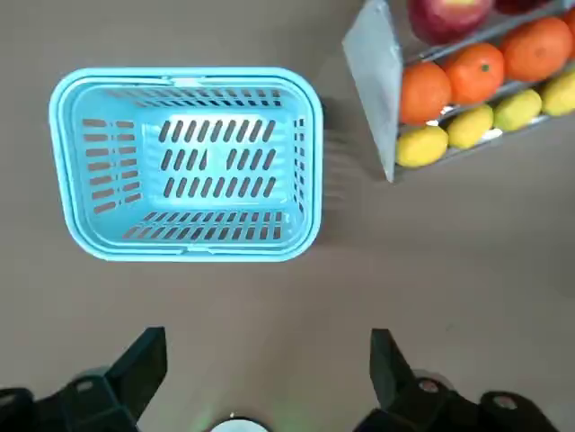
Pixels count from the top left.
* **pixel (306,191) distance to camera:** 44 cm
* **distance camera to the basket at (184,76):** 40 cm
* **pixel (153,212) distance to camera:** 59 cm
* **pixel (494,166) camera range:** 60 cm
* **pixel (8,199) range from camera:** 61 cm
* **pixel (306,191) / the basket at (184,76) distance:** 20 cm
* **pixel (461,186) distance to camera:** 60 cm
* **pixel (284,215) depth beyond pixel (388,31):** 22 cm
